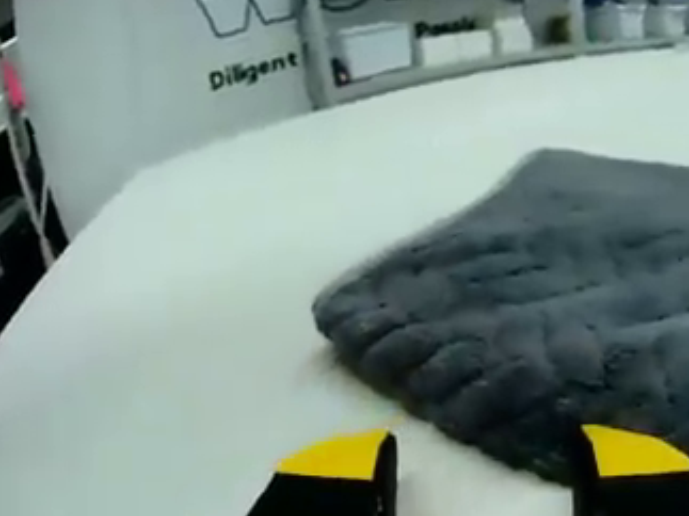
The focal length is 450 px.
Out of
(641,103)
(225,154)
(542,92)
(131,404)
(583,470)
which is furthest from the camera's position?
(225,154)

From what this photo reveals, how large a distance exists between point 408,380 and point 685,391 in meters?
0.092

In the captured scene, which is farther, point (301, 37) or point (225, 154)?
point (301, 37)

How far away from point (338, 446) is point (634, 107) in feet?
1.834

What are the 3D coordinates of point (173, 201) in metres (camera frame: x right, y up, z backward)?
(-0.237, 0.071, -0.586)

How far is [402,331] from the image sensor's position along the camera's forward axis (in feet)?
0.523

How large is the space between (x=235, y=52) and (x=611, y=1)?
2.888 metres

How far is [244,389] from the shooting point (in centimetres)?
19.5

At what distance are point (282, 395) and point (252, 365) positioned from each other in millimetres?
30

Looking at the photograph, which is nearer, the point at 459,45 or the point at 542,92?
the point at 542,92

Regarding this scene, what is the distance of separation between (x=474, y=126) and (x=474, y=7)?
2.626 meters

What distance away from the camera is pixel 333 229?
0.332m

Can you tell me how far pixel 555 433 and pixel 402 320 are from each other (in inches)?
2.78

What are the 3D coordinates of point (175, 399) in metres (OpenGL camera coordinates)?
(-0.084, -0.066, -0.200)

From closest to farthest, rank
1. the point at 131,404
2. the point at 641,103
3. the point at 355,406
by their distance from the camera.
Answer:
the point at 355,406 < the point at 131,404 < the point at 641,103

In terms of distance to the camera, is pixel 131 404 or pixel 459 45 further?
pixel 459 45

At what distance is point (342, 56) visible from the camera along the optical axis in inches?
88.79

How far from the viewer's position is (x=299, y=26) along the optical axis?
2.449m

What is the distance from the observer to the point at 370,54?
225.1 centimetres

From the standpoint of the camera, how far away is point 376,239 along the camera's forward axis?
295mm

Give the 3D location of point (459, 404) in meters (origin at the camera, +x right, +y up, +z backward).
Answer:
(0.034, -0.046, -0.134)

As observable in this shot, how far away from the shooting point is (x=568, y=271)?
14.7 cm

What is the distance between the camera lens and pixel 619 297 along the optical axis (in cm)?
12.5
